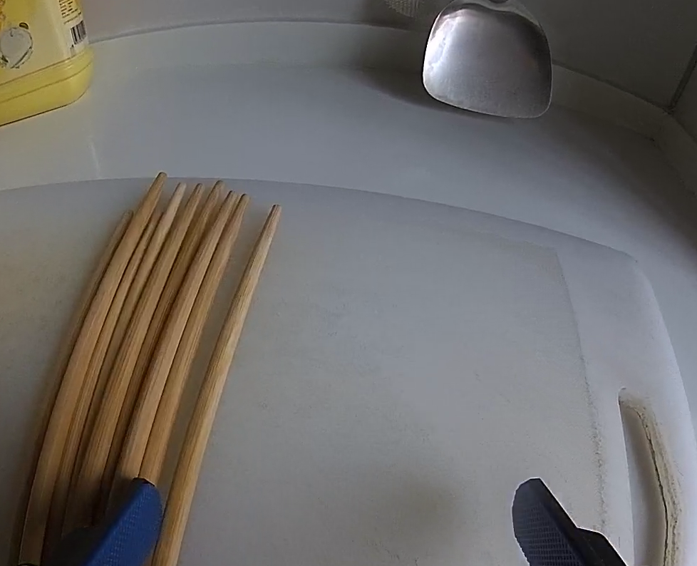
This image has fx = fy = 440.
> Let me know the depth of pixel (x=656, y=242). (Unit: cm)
Approximately 23 centimetres
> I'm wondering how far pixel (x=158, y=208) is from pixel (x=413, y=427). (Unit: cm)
Approximately 15 centimetres
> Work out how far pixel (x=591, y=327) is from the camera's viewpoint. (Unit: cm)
Approximately 17 centimetres
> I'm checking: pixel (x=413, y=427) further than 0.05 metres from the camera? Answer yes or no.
Yes
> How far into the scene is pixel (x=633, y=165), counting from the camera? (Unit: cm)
Approximately 30 centimetres
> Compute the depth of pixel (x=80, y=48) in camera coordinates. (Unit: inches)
Approximately 11 inches
